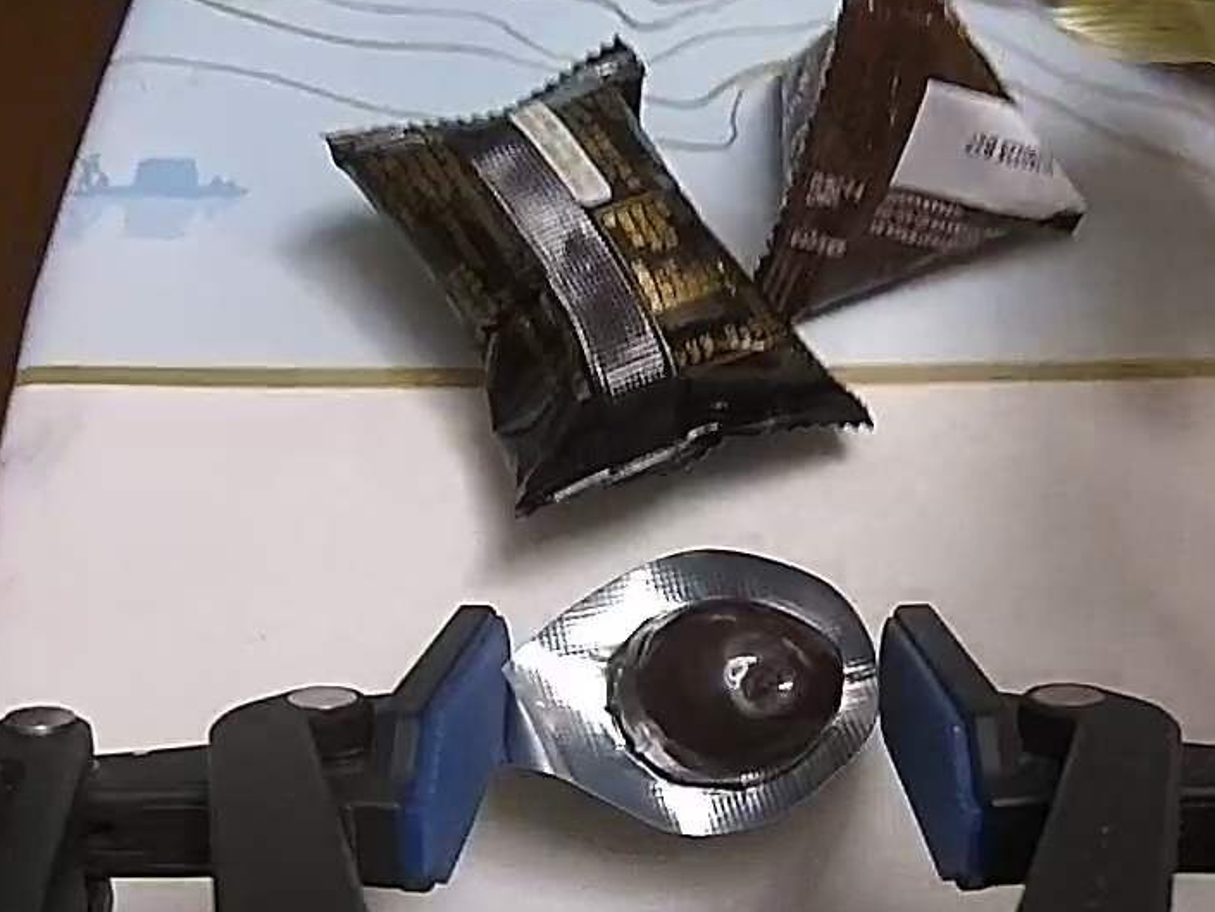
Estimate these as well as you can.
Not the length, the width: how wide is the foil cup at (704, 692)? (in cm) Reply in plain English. The foil cup at (704, 692) measures 4.0cm across.
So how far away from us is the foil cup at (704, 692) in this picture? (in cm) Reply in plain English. The camera is separated from the foil cup at (704, 692) by 15.3cm.
